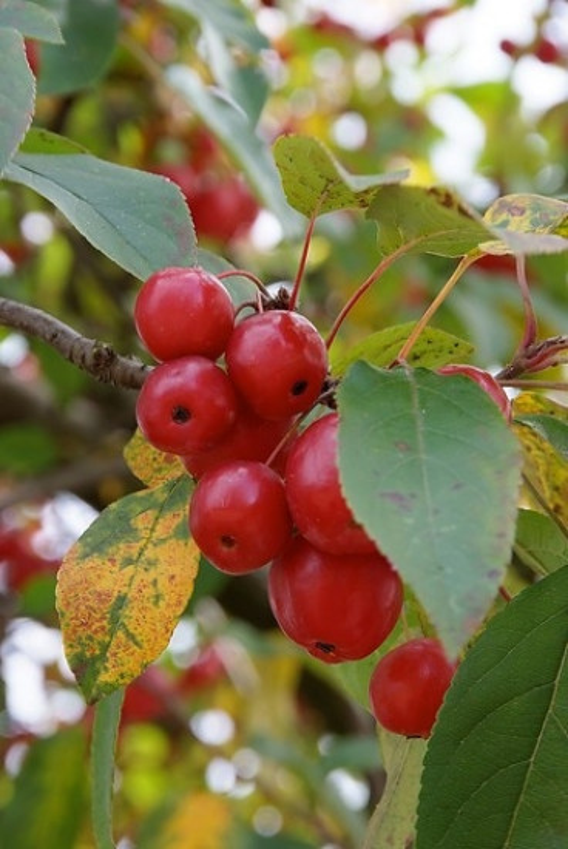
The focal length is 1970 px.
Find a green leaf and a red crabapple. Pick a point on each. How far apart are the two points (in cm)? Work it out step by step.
Green leaf: pixel (431, 487), depth ≈ 27.0 cm
Red crabapple: pixel (321, 491), depth ≈ 28.4 cm
Difference across the image ≈ 1.5 cm
Depth difference = 28.4 - 27.0 = 1.4 cm
Straight-line distance = sqrt(difference across the image^2 + depth difference^2) = sqrt(1.5^2 + 1.4^2) = 2.1 cm
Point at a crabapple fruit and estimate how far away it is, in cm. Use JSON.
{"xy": [334, 601], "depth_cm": 29.6}
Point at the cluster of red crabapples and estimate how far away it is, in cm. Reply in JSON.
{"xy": [278, 480], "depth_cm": 30.2}
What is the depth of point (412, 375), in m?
0.30
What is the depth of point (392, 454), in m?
0.28
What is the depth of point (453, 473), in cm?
27.3
